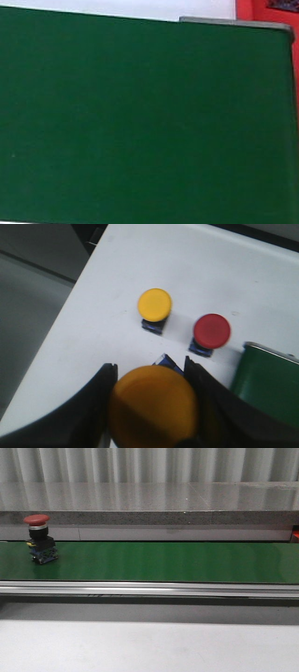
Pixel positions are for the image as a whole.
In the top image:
<question>Give me the depth of the spot at pixel [197, 205].
(1) 52 cm (2) 31 cm (3) 150 cm (4) 88 cm</question>
<answer>(2)</answer>
<question>What is the depth value of the spot at pixel [44, 121]?
(1) 32 cm (2) 63 cm</question>
<answer>(1)</answer>
<question>Taking 20 cm as the threshold, is the spot at pixel [13, 94] beyond it from the camera?
(1) No (2) Yes</question>
<answer>(2)</answer>
<question>how far away is the spot at pixel [169, 70] from the camera in this shot
(1) 35 cm (2) 115 cm (3) 63 cm</question>
<answer>(1)</answer>
<question>Estimate the distance that separates the spot at pixel [56, 121] and the spot at pixel [164, 211].
(1) 4 cm (2) 2 cm (3) 1 cm (4) 8 cm</question>
<answer>(4)</answer>
